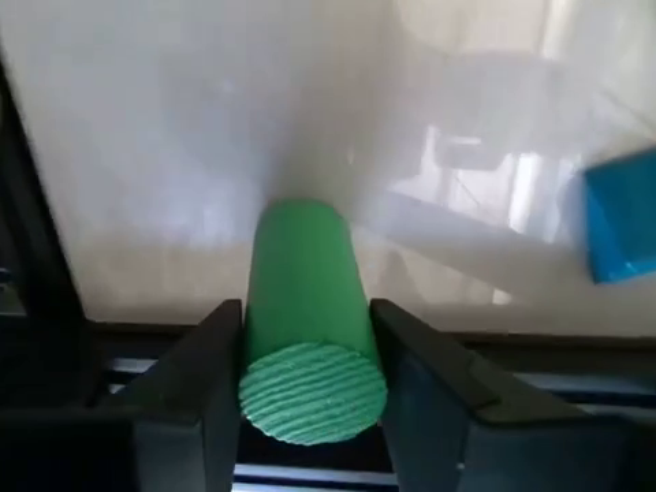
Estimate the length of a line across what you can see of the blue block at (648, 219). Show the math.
Actual size ≈ 3.1 cm
Edges: (641, 153), (655, 270)
Apparent size = √((655 - 641)² + (270 - 153)²) = 118 px
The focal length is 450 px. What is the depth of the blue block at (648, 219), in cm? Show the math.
Distance from the camera = focal length · actual size / apparent size = 450 · 3.1 / 118 = 11.8 cm
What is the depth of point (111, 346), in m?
0.163
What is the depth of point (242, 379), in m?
0.080
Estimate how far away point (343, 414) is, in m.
0.082
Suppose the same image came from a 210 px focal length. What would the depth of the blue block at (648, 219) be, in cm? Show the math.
Distance from the camera = focal length · actual size / apparent size = 210 · 3.1 / 118 = 5.5 cm
